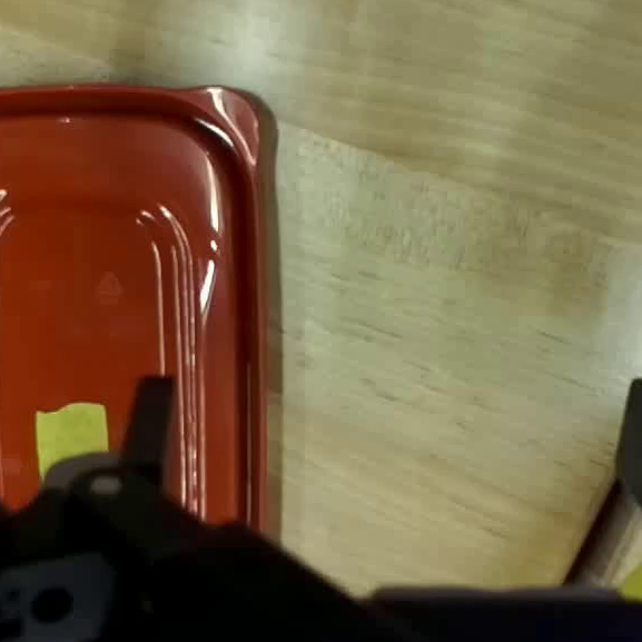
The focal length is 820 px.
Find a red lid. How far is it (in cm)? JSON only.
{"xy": [86, 184], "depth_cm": 24.3}
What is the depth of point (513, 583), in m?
0.253
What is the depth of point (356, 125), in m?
0.232
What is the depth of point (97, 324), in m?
0.254
